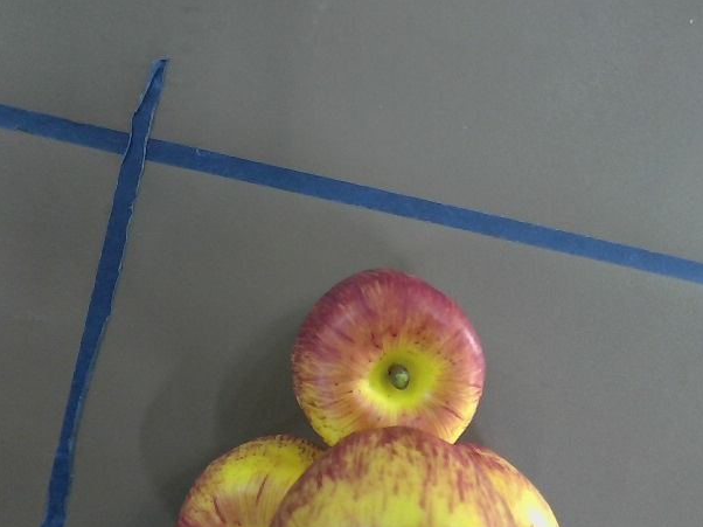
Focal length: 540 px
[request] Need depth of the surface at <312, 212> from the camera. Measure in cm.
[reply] 24.1 cm
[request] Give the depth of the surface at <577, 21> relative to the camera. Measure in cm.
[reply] 25.1 cm
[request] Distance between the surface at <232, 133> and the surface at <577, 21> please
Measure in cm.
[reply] 16.7 cm
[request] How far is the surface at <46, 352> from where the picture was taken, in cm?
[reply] 23.1 cm
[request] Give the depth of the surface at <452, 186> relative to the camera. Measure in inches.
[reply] 9.7 in
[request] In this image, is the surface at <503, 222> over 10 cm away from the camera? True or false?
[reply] true
